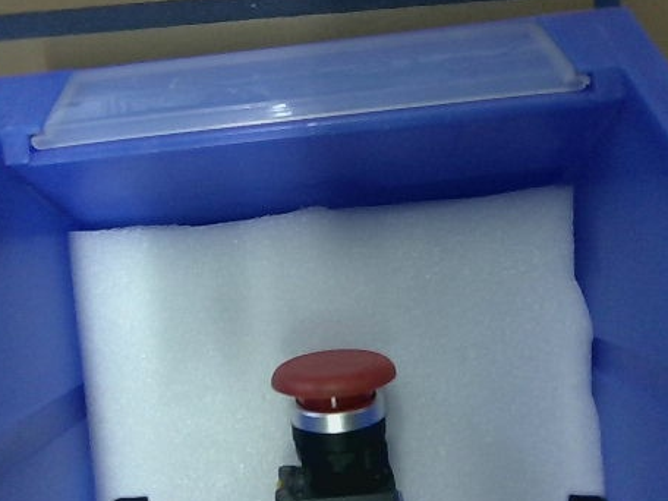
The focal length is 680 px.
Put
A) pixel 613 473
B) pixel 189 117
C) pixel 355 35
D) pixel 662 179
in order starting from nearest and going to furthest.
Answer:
pixel 662 179 < pixel 189 117 < pixel 613 473 < pixel 355 35

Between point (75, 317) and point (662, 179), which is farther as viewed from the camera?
point (75, 317)

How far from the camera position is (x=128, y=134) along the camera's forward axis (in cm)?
19.4

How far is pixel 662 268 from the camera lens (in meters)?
0.178

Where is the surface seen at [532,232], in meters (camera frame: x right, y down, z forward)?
(0.066, -0.006, 0.228)

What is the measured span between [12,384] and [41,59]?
134 mm

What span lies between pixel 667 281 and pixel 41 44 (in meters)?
0.230

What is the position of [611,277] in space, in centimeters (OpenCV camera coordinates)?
(8.4, 0.8, 20.8)

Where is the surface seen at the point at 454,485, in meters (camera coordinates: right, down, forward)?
(0.041, 0.080, 0.232)

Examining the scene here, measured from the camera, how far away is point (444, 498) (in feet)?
0.762

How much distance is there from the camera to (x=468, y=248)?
22.9 centimetres

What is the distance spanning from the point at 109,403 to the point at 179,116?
4.06 inches

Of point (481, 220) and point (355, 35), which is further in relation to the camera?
point (355, 35)

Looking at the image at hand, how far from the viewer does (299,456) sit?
21.0cm

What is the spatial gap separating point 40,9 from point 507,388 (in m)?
0.221

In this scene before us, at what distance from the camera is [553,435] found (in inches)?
9.07

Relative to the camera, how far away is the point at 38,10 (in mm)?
257

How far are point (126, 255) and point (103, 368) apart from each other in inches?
1.56

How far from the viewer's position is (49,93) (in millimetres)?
205

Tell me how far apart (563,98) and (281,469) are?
5.63 inches

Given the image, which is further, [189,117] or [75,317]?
[75,317]

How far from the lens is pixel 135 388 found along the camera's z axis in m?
0.230

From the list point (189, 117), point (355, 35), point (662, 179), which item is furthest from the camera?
point (355, 35)
